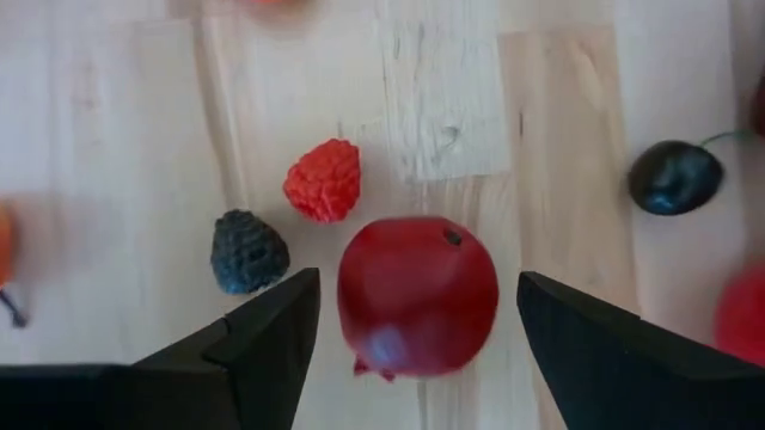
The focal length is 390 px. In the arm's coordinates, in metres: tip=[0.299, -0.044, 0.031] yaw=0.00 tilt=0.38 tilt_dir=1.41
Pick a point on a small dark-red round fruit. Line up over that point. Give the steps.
Small dark-red round fruit: at (417, 296)
Spot straight below the gripper: (421, 285)
Error right in the image ≈ -0.003 m
Error up in the image ≈ -0.001 m
Image right, in the arm's axes = (cos(yaw), sin(yaw)) = (cos(0.00), sin(0.00)) = (1.000, 0.000)
Image up, in the arm's axes = (-sin(yaw), cos(yaw)) = (0.000, 1.000)
Move = error right · image right + error up · image up = -0.003 · (1.000, 0.000) + (-0.001) · (0.000, 1.000) = (-0.003, -0.001) m
New position = tip + move = (0.299, -0.044) + (-0.003, -0.001) = (0.296, -0.045) m
Distance to move = √((-0.003)² + (-0.001)²) = 0.003 m
Lined up before the move (within 0.02 m)? 0.003 < 0.02, so yes
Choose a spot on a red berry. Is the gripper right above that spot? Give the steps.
Red berry: at (323, 179)
Spot straight below the gripper: (421, 285)
Error right in the image ≈ -0.028 m
Error up in the image ≈ 0.031 m
Image right, in the arm's axes = (cos(yaw), sin(yaw)) = (cos(0.00), sin(0.00)) = (1.000, 0.000)
Image up, in the arm's axes = (-sin(yaw), cos(yaw)) = (0.000, 1.000)
Move = error right · image right + error up · image up = -0.028 · (1.000, 0.000) + 0.031 · (0.000, 1.000) = (-0.028, 0.031) m
New position = tip + move = (0.299, -0.044) + (-0.028, 0.031) = (0.271, -0.013) m
Distance to move = √((-0.028)² + 0.031²) = 0.042 m
Lined up (within 0.02 m)? 0.042 ≥ 0.02, so no
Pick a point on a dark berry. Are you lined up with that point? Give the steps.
Dark berry: at (249, 250)
Spot straight below the gripper: (421, 285)
Error right in the image ≈ -0.050 m
Error up in the image ≈ 0.010 m
Image right, in the arm's axes = (cos(yaw), sin(yaw)) = (cos(0.00), sin(0.00)) = (1.000, 0.000)
Image up, in the arm's axes = (-sin(yaw), cos(yaw)) = (0.000, 1.000)
Move = error right · image right + error up · image up = -0.050 · (1.000, 0.000) + 0.010 · (0.000, 1.000) = (-0.050, 0.010) m
New position = tip + move = (0.299, -0.044) + (-0.050, 0.010) = (0.249, -0.034) m
Distance to move = √((-0.050)² + 0.010²) = 0.051 m
Lined up (within 0.02 m)? 0.051 ≥ 0.02, so no
